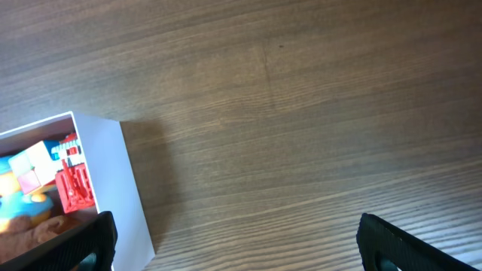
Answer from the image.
left-right and up-down from the tool axis to the brown plush (millimeters; use signs: + is right and down) = (-250, +151)
the brown plush distance along gripper axis (millimeters) = 129
